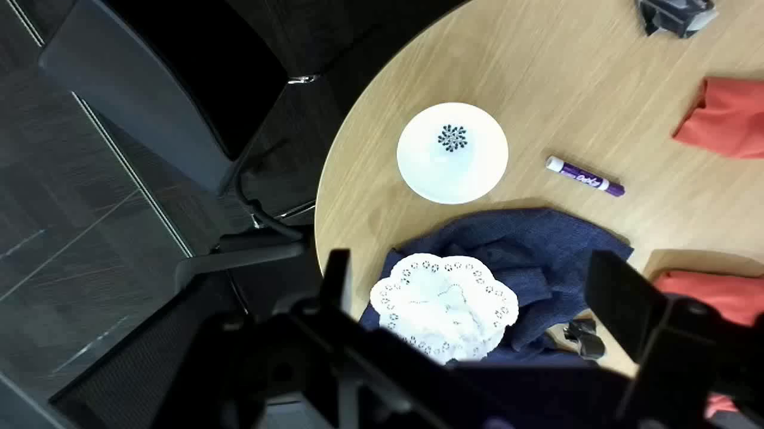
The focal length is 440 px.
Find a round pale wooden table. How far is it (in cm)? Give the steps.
Pixel: (370, 149)
Edges: (326, 159), (727, 159)
Span in the image = 727 - 326 = 401 px
True span ~ 56.2 cm
Distance = focal length * true span / span in the image = 440 * 56.2 / 401 = 61.7 cm
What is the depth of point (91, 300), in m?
2.119
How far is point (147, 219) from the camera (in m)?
1.795
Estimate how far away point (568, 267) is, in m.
0.708
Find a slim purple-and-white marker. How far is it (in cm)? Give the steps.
Pixel: (585, 176)
Edges: (546, 160), (625, 193)
Span in the image = sqrt((625 - 546)**2 + (193 - 160)**2) = 86 px
True span ~ 12.4 cm
Distance = focal length * true span / span in the image = 440 * 12.4 / 86 = 63.4 cm
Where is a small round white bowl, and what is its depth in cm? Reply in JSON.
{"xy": [453, 175], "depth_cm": 64.3}
